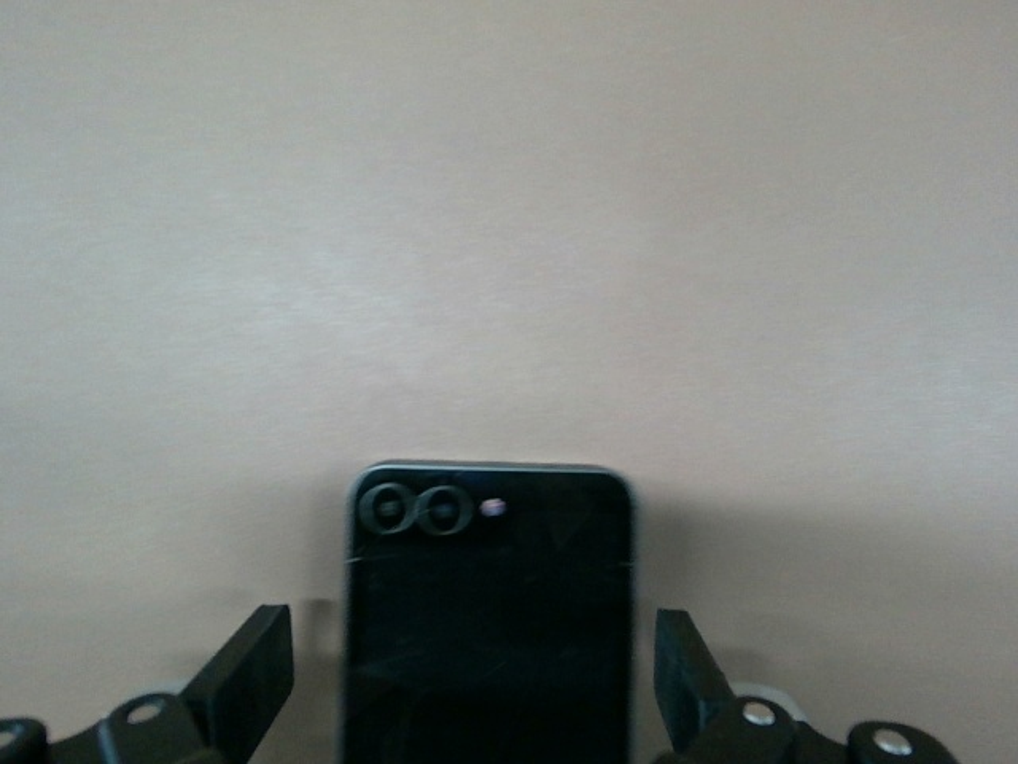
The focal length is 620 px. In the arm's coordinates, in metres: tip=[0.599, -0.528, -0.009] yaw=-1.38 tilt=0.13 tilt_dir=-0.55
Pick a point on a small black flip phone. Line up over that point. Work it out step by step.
Small black flip phone: at (485, 623)
Going straight down, the gripper lands at: (475, 622)
Offset right in the picture ≈ 0.002 m
Offset up in the picture ≈ 0.006 m
Picture right, in the arm's axes = (cos(yaw), sin(yaw)) = (cos(-1.38), sin(-1.38)) = (0.190, -0.982)
Picture up, in the arm's axes = (-sin(yaw), cos(yaw)) = (0.982, 0.190)
Move = offset right × picture right + offset up × picture up = 0.002 × (0.190, -0.982) + 0.006 × (0.982, 0.190) = (0.006, -0.001) m
New position = tip + move = (0.599, -0.528) + (0.006, -0.001) = (0.605, -0.529) m
Length of the move = √(0.006² + (-0.001)²) = 0.006 m
Lined up before the move (within 0.02 m)? 0.006 < 0.02, so yes
